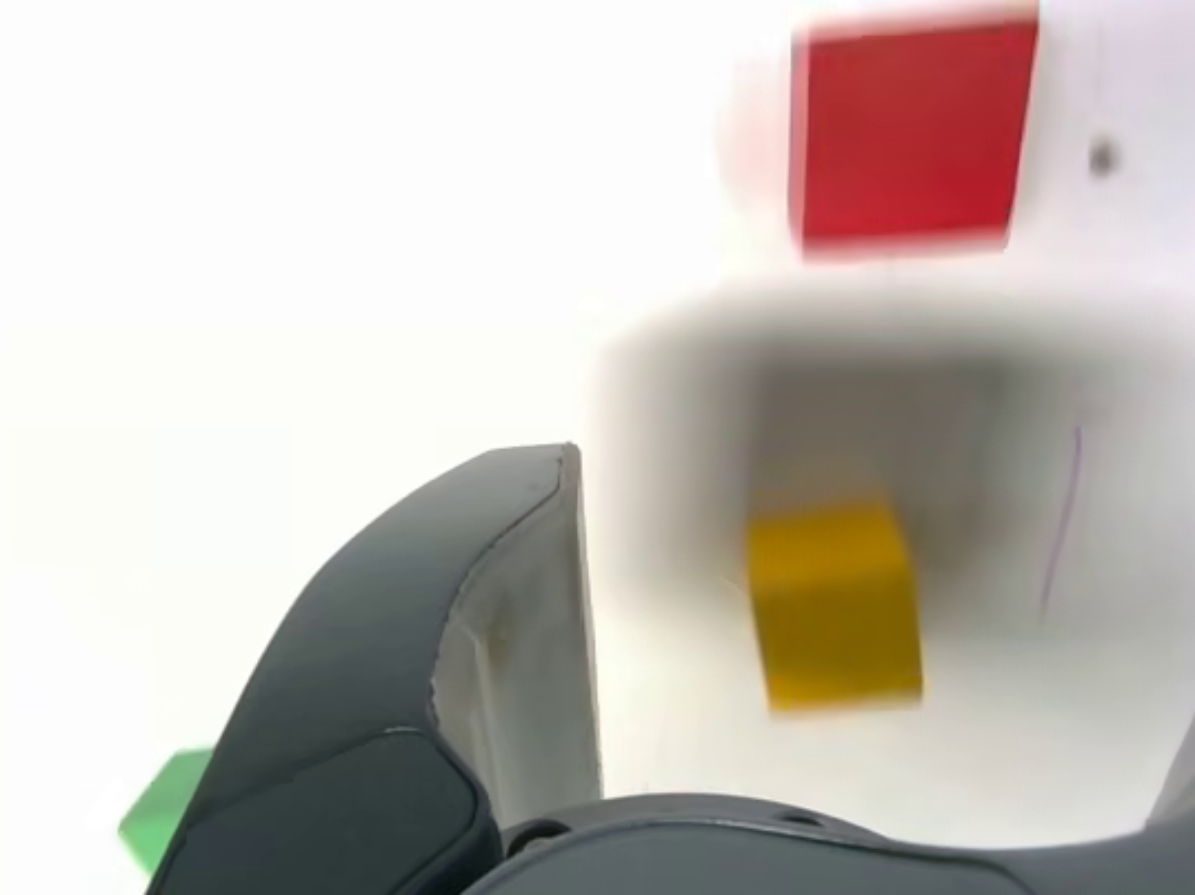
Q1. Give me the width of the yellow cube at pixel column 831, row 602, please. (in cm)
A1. Roughly 4.1 cm

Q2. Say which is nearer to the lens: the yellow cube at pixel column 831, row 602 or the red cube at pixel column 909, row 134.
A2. The red cube

